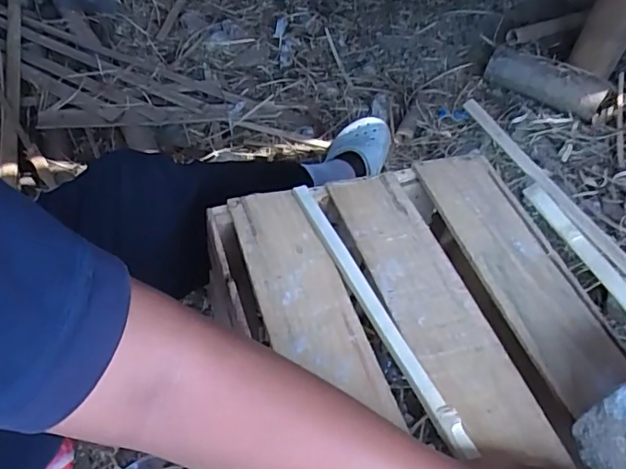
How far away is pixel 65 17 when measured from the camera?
116.2cm

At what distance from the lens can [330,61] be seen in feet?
4.19

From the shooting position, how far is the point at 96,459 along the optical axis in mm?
726

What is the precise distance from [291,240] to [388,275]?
108 millimetres

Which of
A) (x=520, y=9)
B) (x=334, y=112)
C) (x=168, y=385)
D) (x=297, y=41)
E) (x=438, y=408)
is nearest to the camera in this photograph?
(x=168, y=385)

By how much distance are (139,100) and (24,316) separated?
89.3cm

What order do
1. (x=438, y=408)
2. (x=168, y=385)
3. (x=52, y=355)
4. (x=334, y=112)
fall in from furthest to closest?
(x=334, y=112)
(x=438, y=408)
(x=168, y=385)
(x=52, y=355)

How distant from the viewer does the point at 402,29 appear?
53.99 inches

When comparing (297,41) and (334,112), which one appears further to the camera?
(297,41)

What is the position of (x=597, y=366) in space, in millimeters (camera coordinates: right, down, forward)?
(270, 124, 514)

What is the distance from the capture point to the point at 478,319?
0.54 m

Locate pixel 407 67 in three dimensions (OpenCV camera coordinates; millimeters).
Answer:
(231, -409, 1282)

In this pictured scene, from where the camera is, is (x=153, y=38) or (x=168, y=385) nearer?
(x=168, y=385)

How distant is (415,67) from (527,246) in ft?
2.65

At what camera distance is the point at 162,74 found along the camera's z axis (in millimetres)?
1081

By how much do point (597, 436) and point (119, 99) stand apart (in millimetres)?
956

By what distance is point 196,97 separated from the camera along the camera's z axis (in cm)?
108.7

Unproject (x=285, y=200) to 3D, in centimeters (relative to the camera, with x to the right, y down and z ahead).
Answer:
(-3.1, -3.9, 59.9)

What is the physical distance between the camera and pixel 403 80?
125.6 cm

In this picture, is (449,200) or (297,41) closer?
(449,200)

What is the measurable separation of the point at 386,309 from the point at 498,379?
0.391ft

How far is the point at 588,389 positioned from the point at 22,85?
3.642 ft

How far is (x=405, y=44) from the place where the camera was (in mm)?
1340
